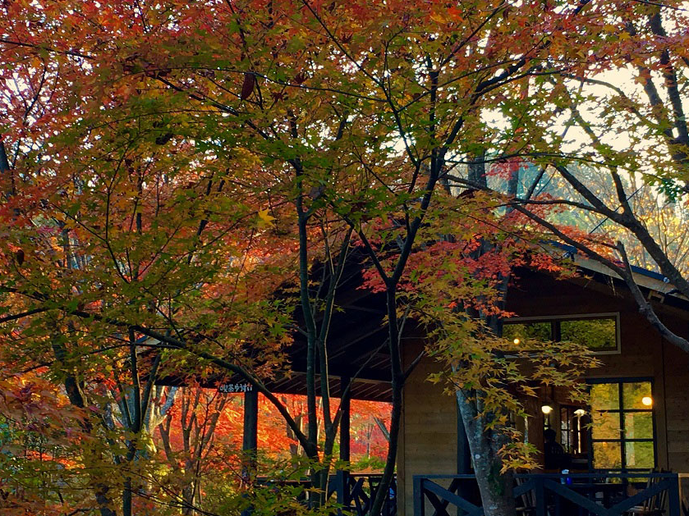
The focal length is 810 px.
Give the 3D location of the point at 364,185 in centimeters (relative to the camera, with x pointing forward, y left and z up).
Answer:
(537, -13, 48)

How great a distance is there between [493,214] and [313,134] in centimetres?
372

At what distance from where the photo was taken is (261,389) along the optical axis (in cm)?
588

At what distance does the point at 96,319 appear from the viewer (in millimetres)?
5248

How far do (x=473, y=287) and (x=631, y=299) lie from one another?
6.02 meters

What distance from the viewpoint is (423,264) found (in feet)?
26.0

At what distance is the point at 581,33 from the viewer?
19.9 feet

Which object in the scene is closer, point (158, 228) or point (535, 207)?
point (158, 228)

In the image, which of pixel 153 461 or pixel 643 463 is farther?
pixel 643 463

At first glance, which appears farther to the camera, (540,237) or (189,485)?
(540,237)

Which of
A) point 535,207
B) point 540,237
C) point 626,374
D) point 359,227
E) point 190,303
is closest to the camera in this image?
point 359,227

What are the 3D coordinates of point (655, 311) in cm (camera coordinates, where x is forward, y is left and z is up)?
(1238, -475, -82)

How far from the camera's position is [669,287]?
34.1 ft

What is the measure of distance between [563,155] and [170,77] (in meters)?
2.72

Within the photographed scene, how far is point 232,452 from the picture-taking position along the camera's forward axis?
6211mm

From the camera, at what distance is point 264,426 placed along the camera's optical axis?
865 inches

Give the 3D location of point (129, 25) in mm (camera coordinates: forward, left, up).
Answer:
(6546, 1740, 1886)

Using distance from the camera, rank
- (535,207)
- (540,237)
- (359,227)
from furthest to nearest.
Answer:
1. (535,207)
2. (540,237)
3. (359,227)

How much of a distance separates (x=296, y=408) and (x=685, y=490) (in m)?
19.2

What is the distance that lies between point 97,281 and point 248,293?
2.46 meters

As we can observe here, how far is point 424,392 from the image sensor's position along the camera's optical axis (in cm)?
1440

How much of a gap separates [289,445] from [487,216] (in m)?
18.2

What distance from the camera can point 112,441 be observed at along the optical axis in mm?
6217
